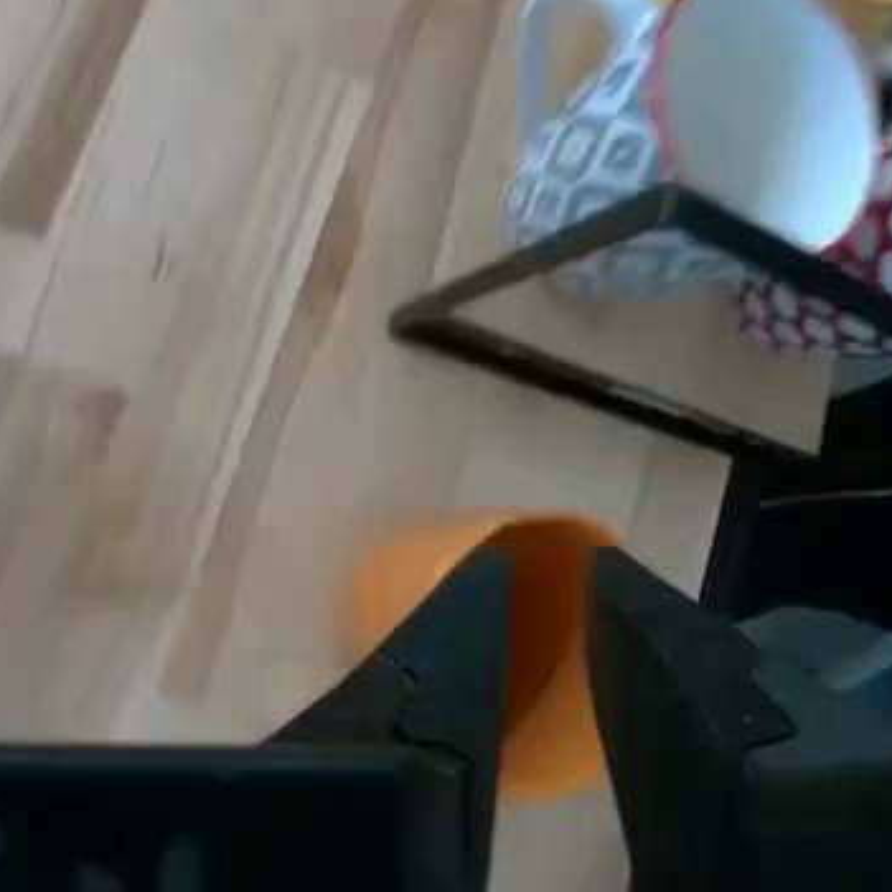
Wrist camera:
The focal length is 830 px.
If the orange mug at (545,540) got shoved away from the grey-patterned mug at (725,105), would it move to the right from the camera's view? Return JSON. -> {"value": "no"}
If a laser pointer held at the grey-patterned mug at (725,105) put its dot on the orange mug at (545,540), in which direction across the image was it shining, right or left? Return JSON. -> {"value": "left"}
In a top-to-bottom list of what's in the photo, would the orange mug at (545,540) be placed ahead of the grey-patterned mug at (725,105)? Return JSON. -> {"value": "no"}
